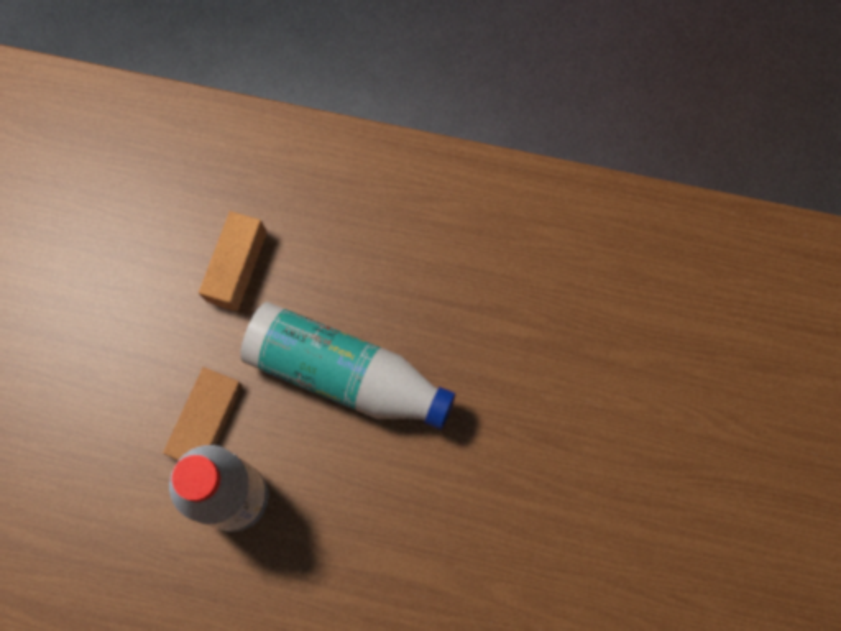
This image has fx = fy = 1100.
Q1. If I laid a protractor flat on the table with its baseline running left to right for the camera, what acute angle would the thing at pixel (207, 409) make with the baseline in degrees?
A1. 68 deg

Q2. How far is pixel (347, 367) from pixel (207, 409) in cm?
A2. 12 cm

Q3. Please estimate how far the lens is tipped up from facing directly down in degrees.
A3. 16 deg

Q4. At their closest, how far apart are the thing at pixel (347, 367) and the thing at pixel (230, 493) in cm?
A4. 7 cm

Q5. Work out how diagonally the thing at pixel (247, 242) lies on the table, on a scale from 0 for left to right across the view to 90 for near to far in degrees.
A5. 72 deg

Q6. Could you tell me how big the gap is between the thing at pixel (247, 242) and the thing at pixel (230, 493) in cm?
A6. 12 cm

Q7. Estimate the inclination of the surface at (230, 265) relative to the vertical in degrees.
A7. 90 deg

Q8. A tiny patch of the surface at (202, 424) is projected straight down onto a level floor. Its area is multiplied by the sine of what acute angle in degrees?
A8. 90 deg

